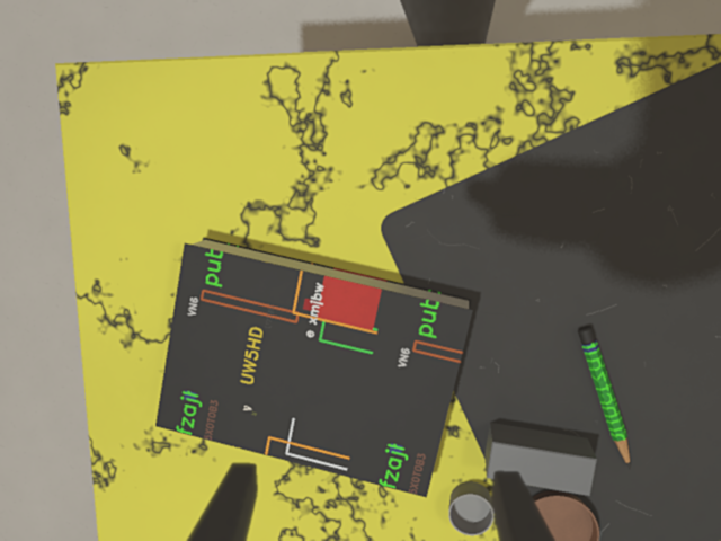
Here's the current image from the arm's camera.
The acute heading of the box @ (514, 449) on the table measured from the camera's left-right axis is 7°.
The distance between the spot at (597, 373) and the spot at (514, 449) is 7.5 centimeters.
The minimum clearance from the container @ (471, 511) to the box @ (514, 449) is 2.1 centimeters.
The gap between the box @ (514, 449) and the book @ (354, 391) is 3.2 centimeters.
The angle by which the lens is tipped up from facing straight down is 12°.
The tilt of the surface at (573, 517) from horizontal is 0°.
